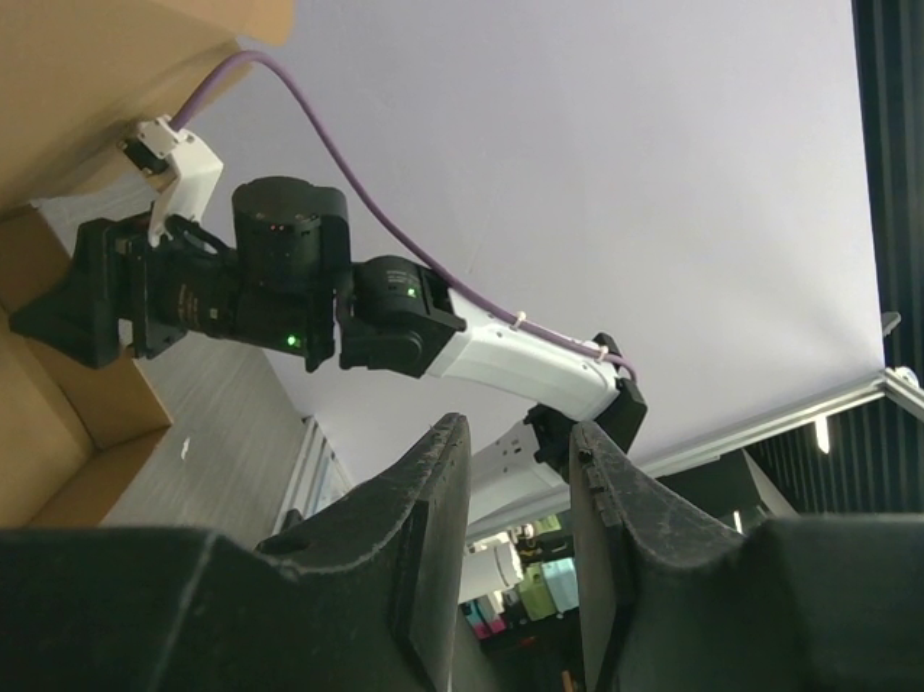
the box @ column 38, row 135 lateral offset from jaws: Left: 10.3 in
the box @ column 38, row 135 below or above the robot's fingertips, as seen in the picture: Above
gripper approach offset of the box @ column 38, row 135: 8.8 in
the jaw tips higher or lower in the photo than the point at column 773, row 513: Higher
